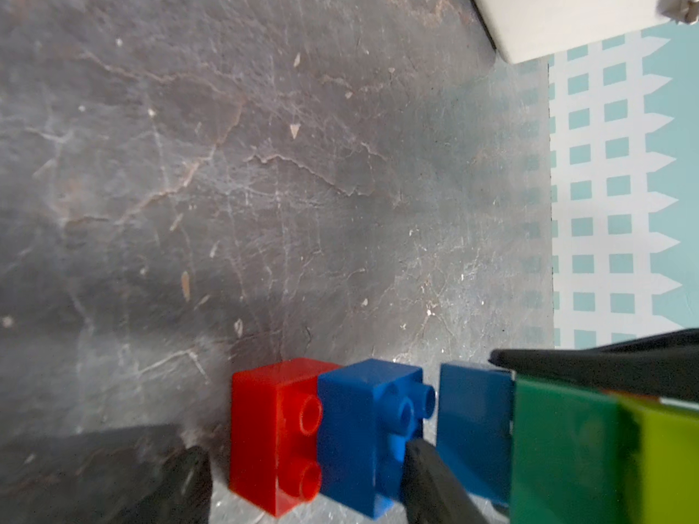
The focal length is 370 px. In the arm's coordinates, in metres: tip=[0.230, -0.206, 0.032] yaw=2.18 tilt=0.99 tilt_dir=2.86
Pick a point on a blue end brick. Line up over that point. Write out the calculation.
Blue end brick: pixel (377, 398)
Where the gripper would land: (294, 462)
Error right in the image: about 0.013 m
Error up in the image: about 0.015 m
Image right, in the arm's axes = (cos(yaw), sin(yaw)) = (cos(2.18), sin(2.18)) = (-0.572, 0.820)
Image up, in the arm's axes = (-sin(yaw), cos(yaw)) = (-0.820, -0.572)
Move = error right * image right + error up * image up = 0.013 * (-0.572, 0.820) + 0.015 * (-0.820, -0.572) = (-0.020, 0.002) m
New position = tip + move = (0.230, -0.206) + (-0.020, 0.002) = (0.210, -0.204) m
Distance to move = sqrt((-0.020)^2 + 0.002^2) = 0.02010 m
Already lined up (within 0.02 m)? 0.02010 >= 0.02, so no
